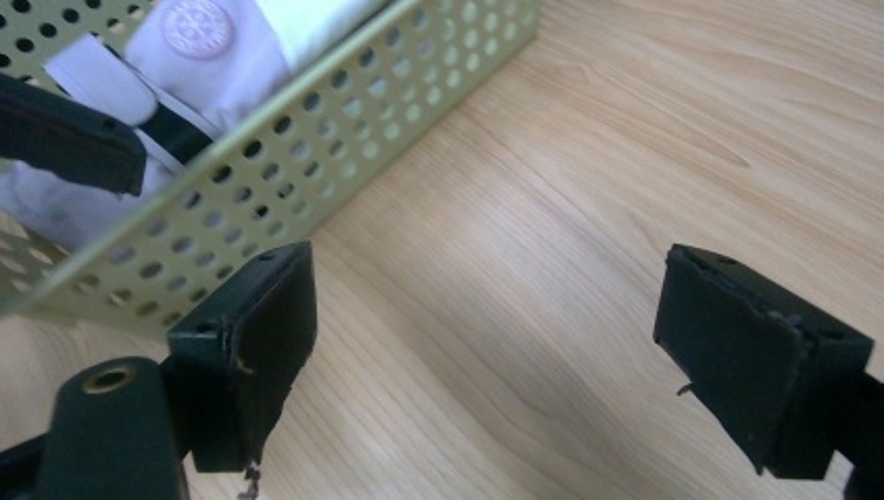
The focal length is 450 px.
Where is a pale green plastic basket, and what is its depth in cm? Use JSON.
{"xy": [255, 192], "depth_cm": 19.3}
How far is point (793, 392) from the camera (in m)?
0.065
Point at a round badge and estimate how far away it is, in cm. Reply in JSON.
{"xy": [197, 26], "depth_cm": 20.5}
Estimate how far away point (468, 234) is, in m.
0.224
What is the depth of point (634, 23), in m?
0.268
